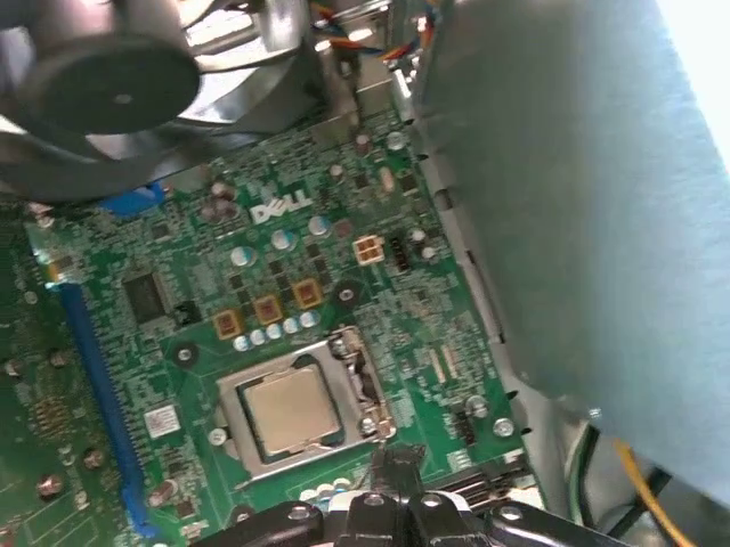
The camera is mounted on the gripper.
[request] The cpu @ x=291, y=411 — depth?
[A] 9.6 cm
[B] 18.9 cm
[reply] B
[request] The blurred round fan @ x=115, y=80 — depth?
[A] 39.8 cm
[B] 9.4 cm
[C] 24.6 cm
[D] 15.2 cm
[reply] B
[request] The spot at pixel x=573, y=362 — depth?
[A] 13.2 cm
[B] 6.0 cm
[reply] A
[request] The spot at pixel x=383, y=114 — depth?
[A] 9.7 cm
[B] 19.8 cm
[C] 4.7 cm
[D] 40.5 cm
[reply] B
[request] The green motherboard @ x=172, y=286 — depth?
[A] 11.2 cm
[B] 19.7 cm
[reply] B
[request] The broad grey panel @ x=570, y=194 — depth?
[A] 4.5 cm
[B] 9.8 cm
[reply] B
